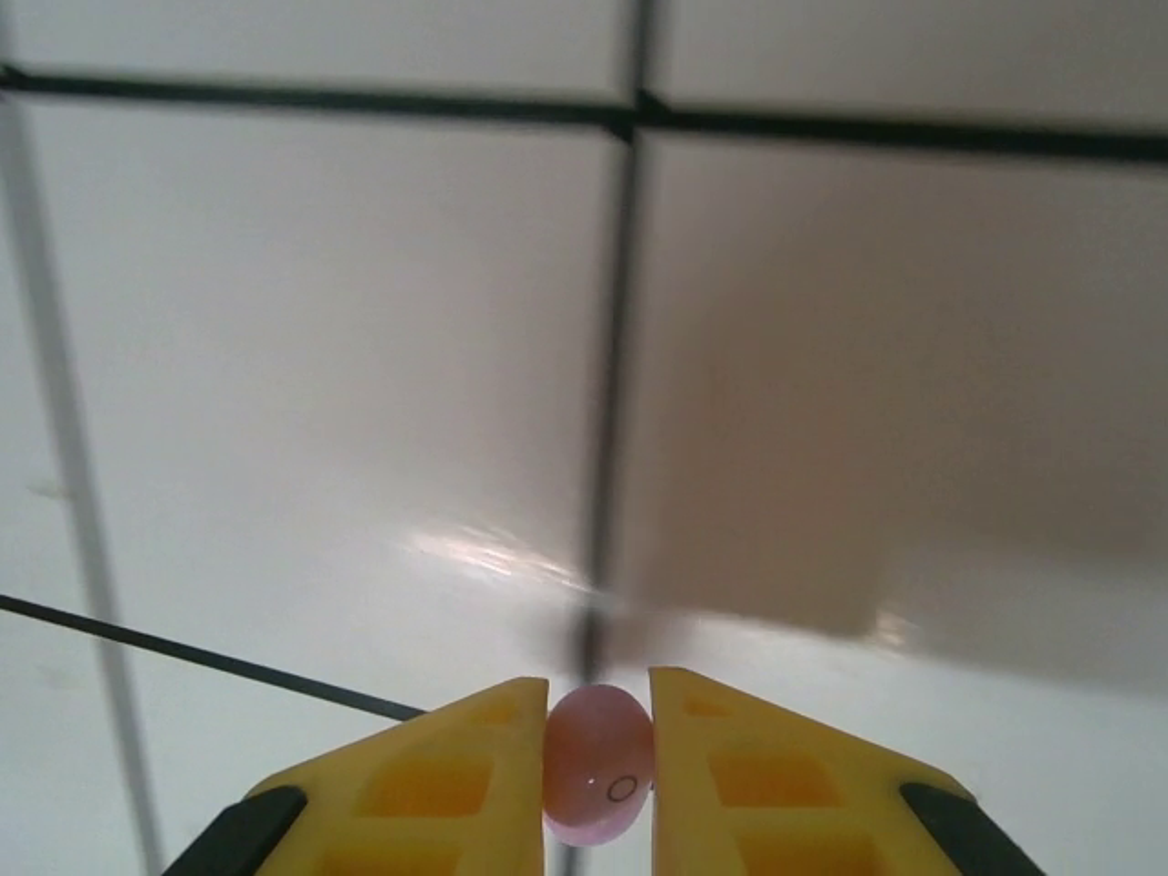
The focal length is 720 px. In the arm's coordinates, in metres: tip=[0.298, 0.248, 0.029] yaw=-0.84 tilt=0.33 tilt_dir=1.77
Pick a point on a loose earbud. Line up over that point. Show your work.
Loose earbud: at (599, 763)
Going straight down, the gripper lands at: (599, 710)
Gap right in the image ≈ 0.001 m
Gap up in the image ≈ -0.005 m
Image right, in the arm's axes = (cos(yaw), sin(yaw)) = (cos(-0.84), sin(-0.84)) = (0.667, -0.745)
Image up, in the arm's axes = (-sin(yaw), cos(yaw)) = (0.745, 0.667)
Move = gap right * image right + gap up * image up = 0.001 * (0.667, -0.745) + (-0.005) * (0.745, 0.667) = (-0.003, -0.004) m
Target = tip + move = (0.298, 0.248) + (-0.003, -0.004) = (0.295, 0.244) m
Length of the move = sqrt((-0.003)^2 + (-0.004)^2) = 0.005 m
Lined up already (within 0.02 m)? 0.005 < 0.02, so yes
